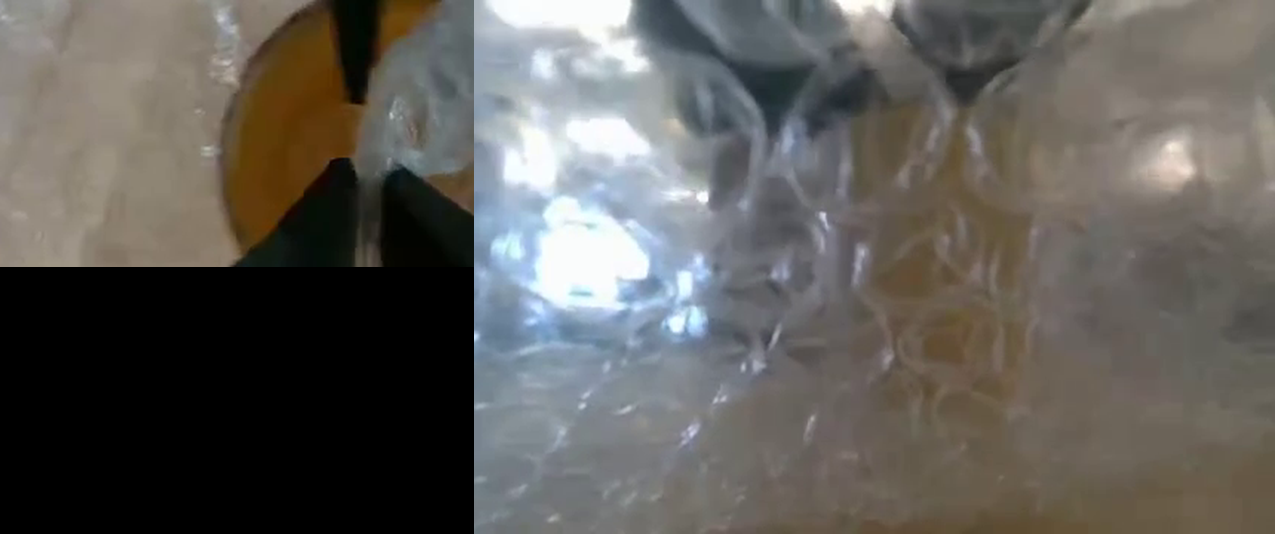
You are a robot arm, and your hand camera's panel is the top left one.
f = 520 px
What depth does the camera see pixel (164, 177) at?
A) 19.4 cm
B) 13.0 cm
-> A) 19.4 cm
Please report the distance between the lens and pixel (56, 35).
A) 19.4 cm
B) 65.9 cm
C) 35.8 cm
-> A) 19.4 cm
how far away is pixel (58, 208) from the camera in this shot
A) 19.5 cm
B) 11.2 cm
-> A) 19.5 cm
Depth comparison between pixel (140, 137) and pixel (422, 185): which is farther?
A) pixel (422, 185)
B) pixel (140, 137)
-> B) pixel (140, 137)
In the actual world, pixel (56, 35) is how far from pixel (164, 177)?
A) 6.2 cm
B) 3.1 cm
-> A) 6.2 cm
